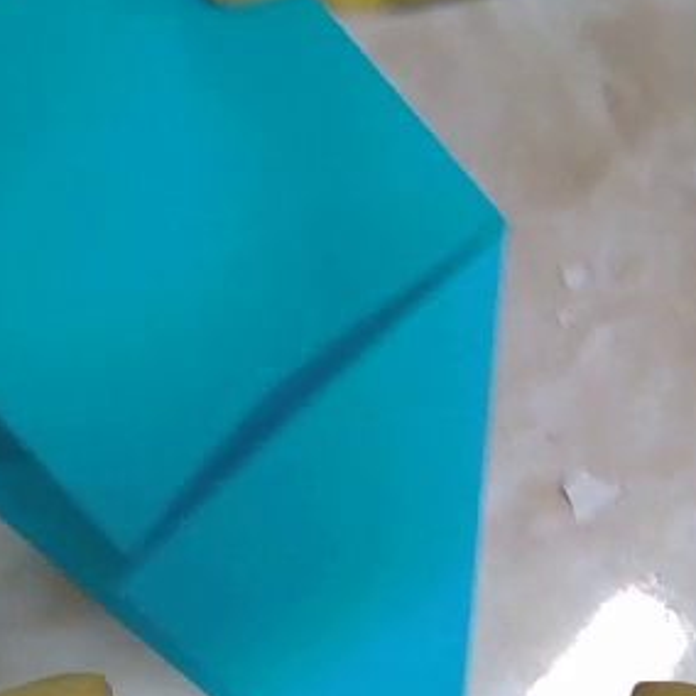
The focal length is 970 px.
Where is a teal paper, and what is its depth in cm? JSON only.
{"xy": [192, 263], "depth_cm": 17.5}
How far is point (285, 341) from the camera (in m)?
0.176
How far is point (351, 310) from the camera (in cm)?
17.7
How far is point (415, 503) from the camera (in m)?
0.178
